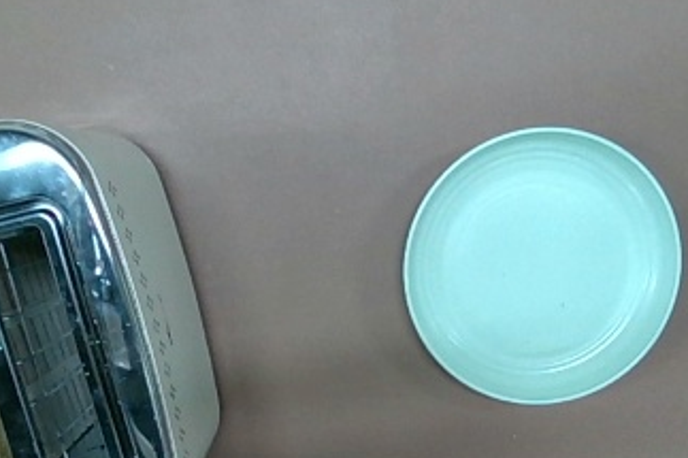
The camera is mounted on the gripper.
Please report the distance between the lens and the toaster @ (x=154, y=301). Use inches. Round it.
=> Roughly 19 inches from the viewpoint.
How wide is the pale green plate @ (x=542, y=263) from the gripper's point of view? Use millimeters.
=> I'd put it at 201 millimeters.
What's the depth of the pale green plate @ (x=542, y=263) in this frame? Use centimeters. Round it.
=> It's about 60 centimeters away.
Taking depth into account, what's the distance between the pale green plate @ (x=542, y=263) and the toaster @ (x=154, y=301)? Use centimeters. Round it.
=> Estimated: 29 centimeters.
